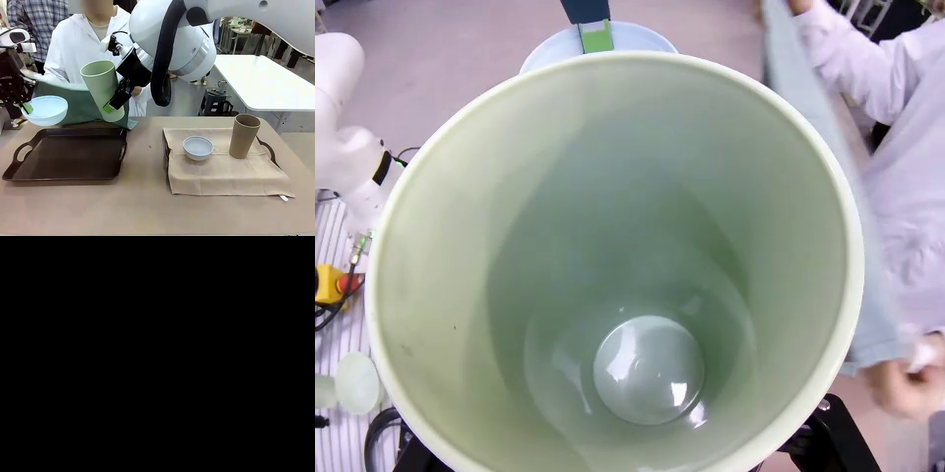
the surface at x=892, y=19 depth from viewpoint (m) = 1.28
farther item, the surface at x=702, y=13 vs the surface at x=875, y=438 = surface at x=702, y=13
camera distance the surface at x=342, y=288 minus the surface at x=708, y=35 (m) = -1.46
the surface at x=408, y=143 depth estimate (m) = 1.57
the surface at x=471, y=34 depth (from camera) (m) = 1.93
